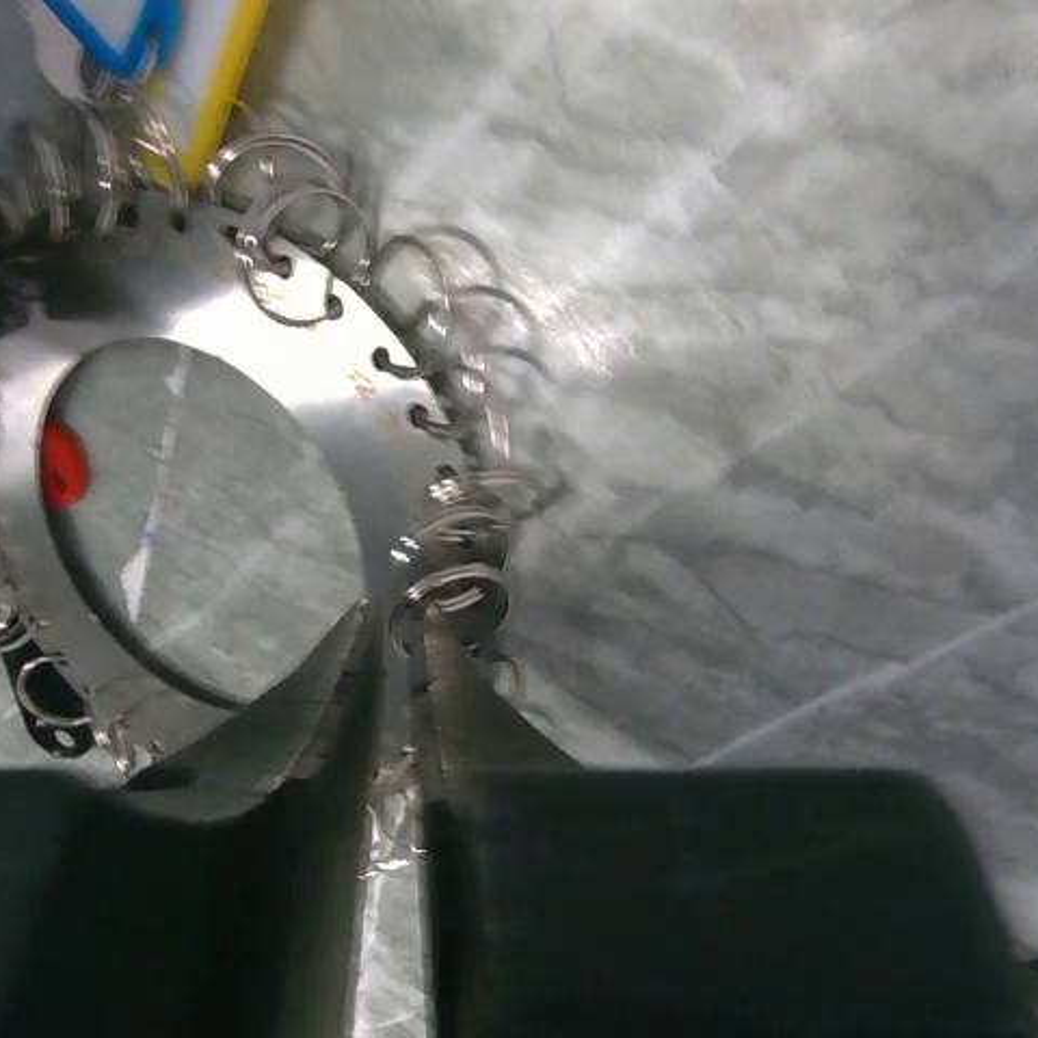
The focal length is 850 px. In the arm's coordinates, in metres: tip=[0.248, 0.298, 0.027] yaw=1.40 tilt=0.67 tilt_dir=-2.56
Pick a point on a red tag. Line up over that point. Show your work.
Red tag: at (63, 453)
Spot straight below the gripper: (419, 596)
Gap right in the picture ≈ -0.093 m
Gap up in the picture ≈ 0.013 m
Picture right, in the arm's axes = (cos(yaw), sin(yaw)) = (cos(1.40), sin(1.40)) = (0.170, 0.985)
Picture up, in the arm's axes = (-sin(yaw), cos(yaw)) = (-0.985, 0.170)
Move = gap right × picture right + gap up × picture up = -0.093 × (0.170, 0.985) + 0.013 × (-0.985, 0.170) = (-0.029, -0.089) m
Target = tip + move = (0.248, 0.298) + (-0.029, -0.089) = (0.219, 0.209) m
Length of the move = √((-0.029)² + (-0.089)²) = 0.094 m
Lined up already (within 0.02 m)? 0.094 ≥ 0.02, so no
